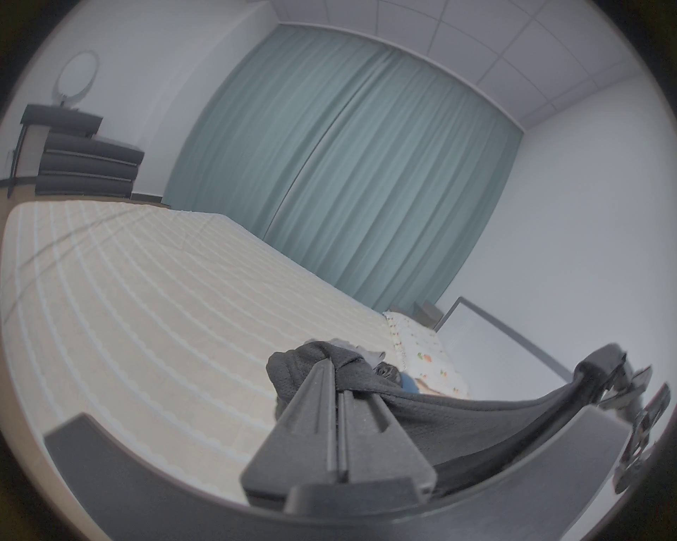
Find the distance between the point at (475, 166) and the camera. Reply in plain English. The camera's distance to the point at (475, 166) comes out to 4.3 feet.
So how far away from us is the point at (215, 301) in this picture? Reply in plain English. Looking through the camera, the point at (215, 301) is about 1.6 feet away.
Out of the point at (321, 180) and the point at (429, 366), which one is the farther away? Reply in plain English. Of the point at (321, 180) and the point at (429, 366), the one sitting further away is the point at (321, 180).
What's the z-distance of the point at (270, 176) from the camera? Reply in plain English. The point at (270, 176) appears at a camera distance of 4.9 feet.
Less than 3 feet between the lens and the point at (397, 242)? Nope
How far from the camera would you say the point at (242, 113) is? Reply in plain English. Seen from the camera, the point at (242, 113) lies at a depth of 4.6 feet.
